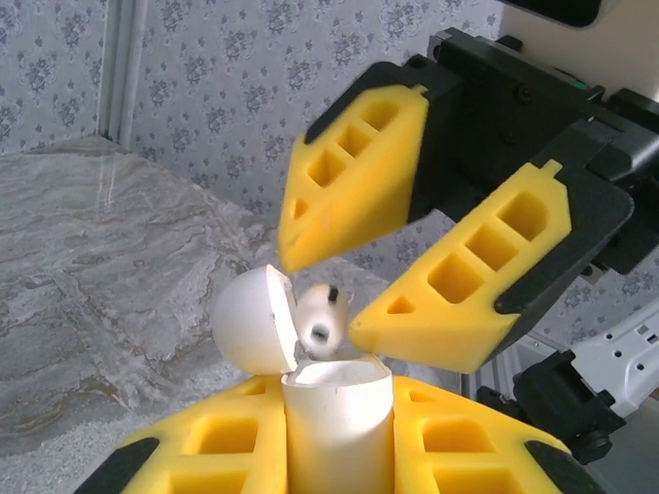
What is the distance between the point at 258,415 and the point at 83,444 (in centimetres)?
32.9

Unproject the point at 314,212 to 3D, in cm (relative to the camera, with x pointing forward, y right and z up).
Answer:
(11.7, -0.6, 1.0)

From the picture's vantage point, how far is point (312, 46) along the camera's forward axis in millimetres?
623

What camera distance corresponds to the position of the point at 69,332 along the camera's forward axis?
0.383m

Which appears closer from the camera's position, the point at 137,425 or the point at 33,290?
the point at 137,425

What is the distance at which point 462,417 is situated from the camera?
7.0cm

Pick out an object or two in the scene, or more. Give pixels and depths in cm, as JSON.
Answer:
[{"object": "open white charging case", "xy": [338, 422], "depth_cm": 6.8}]

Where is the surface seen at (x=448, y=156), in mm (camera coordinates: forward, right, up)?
(151, 43, 34)

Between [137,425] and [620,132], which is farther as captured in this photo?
[137,425]

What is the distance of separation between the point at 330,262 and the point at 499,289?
1.865ft

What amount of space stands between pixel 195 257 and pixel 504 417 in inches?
20.44

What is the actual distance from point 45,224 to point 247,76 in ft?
1.234

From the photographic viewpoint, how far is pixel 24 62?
0.555 meters

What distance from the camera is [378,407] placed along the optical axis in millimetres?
71

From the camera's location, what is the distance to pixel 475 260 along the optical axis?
0.097 meters

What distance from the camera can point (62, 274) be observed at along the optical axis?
1.427ft

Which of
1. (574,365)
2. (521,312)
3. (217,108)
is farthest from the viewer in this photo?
(217,108)

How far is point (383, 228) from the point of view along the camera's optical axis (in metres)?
0.152
